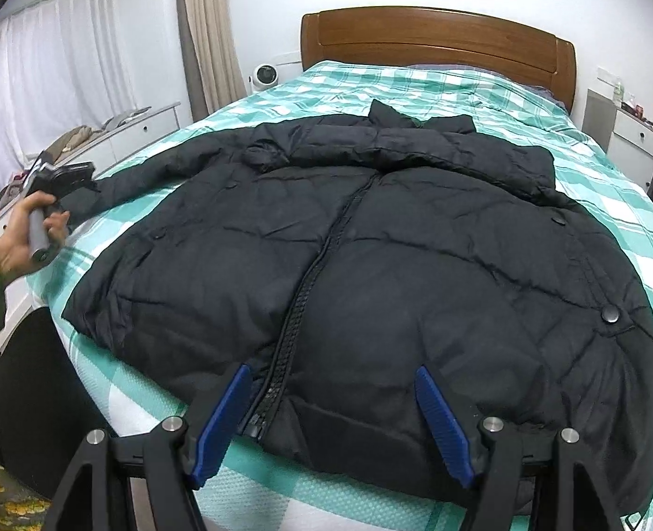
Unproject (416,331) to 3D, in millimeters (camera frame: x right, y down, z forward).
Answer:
(45, 33, 138)

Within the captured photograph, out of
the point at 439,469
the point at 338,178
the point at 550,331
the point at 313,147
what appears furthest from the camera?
the point at 313,147

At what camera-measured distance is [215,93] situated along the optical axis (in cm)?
193.6

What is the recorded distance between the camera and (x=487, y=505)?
1.48 inches

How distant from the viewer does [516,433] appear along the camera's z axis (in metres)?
0.058

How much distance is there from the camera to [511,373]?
118 mm

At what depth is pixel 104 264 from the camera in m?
0.213

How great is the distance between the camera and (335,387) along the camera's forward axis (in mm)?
134

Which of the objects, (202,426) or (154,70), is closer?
(202,426)

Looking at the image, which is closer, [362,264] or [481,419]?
[481,419]

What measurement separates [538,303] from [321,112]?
78.3cm

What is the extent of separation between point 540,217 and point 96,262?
412mm

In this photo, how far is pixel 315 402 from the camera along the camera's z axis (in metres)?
0.134

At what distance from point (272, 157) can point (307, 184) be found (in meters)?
0.122

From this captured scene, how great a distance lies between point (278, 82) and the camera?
2016mm

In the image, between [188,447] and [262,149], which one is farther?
[262,149]

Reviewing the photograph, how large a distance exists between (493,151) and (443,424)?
37.3 cm

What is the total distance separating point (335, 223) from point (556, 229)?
0.636ft

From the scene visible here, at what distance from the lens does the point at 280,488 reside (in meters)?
0.127

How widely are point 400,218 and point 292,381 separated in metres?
0.128

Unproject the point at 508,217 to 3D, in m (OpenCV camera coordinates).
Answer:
(0.142, -0.041, 0.192)

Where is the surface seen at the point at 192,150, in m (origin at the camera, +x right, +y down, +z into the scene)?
(-0.225, -0.199, 0.424)

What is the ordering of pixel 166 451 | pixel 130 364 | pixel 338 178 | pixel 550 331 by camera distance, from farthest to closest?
pixel 338 178, pixel 130 364, pixel 550 331, pixel 166 451
